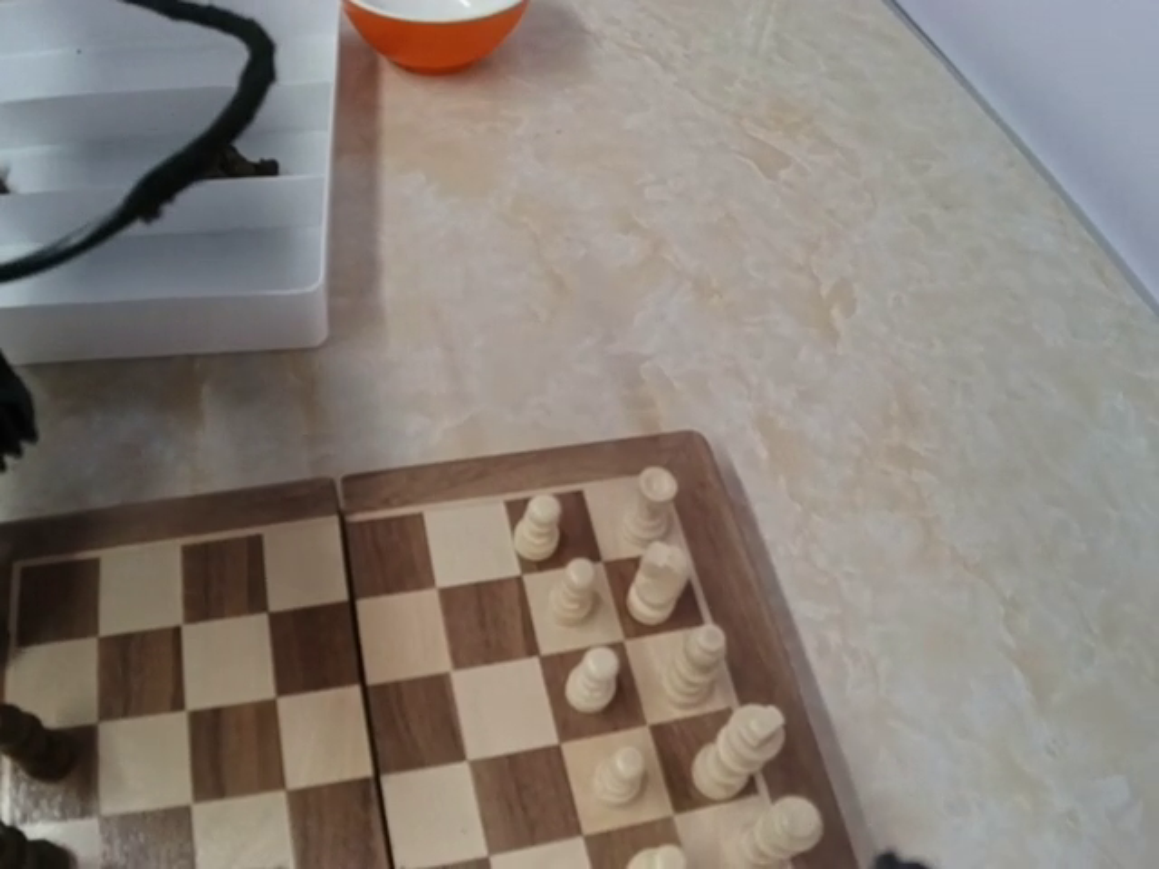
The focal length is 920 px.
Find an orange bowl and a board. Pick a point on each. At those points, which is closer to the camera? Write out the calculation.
Orange bowl: pixel (431, 37), depth ~ 48.1 cm
Board: pixel (484, 755), depth ~ 28.3 cm
Comparison: 28.3 < 48.1
Answer: board
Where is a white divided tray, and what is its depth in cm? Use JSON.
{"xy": [78, 71], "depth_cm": 50.0}
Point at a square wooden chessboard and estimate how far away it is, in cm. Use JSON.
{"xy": [279, 670], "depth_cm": 29.0}
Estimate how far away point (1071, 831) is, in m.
0.31
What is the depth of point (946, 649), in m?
0.35
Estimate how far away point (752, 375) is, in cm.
42.0
